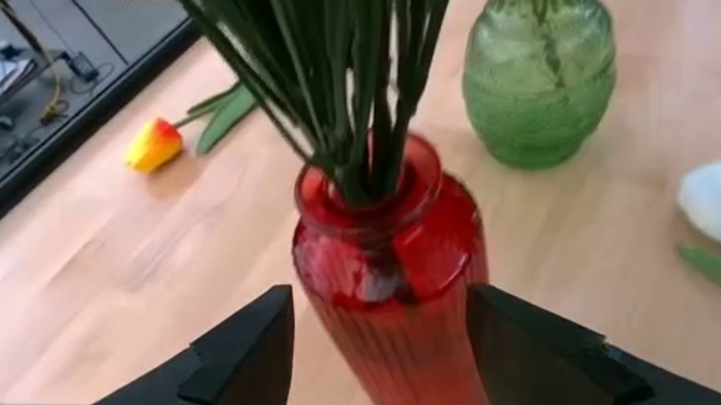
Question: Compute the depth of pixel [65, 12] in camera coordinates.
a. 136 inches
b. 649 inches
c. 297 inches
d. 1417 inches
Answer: a.

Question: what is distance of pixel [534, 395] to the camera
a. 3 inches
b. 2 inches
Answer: a.

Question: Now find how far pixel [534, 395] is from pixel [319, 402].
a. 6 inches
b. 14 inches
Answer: a.

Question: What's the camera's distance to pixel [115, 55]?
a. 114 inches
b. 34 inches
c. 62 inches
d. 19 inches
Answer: a.

